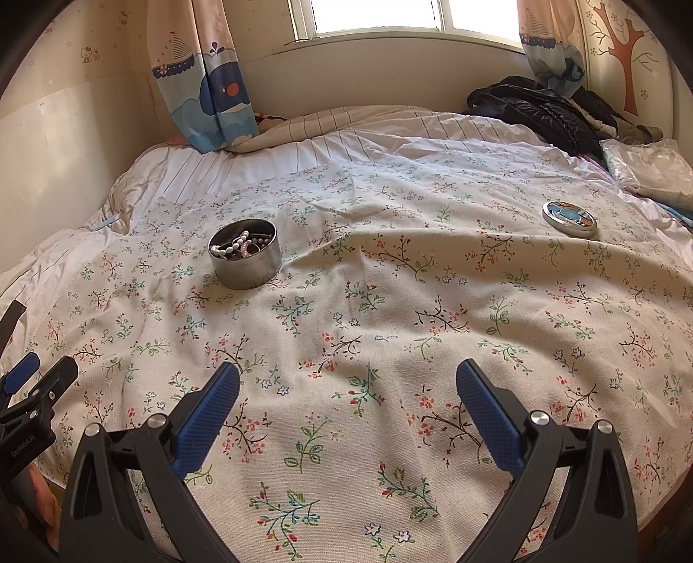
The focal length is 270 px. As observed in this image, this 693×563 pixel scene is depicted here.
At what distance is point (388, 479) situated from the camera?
0.14m

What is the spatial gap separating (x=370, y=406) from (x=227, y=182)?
2.490 feet

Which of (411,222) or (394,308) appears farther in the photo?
(411,222)

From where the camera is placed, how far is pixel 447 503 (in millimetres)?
115

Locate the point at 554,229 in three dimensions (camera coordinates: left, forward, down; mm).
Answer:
(-305, 299, -91)

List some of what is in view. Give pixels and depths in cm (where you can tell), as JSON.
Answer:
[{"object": "plastic bag", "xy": [645, 169]}, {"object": "round metal tin", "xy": [244, 259], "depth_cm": 30.7}, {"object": "flowered cloth", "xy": [390, 303], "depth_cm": 26.3}, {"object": "dark jacket", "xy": [537, 110], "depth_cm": 57.3}]

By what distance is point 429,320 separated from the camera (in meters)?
0.25

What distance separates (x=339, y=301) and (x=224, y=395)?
19.6cm

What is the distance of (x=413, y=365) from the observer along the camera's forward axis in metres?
0.19

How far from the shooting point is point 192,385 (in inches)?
8.71

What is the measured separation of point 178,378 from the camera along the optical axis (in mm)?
223

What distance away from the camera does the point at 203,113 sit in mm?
739

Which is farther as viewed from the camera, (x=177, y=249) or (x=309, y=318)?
(x=177, y=249)

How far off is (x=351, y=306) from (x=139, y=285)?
37.3 cm

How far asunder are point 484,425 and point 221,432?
19.4cm

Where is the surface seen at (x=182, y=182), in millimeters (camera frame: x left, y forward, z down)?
(530, 681, -348)

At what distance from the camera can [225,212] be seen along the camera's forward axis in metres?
0.51
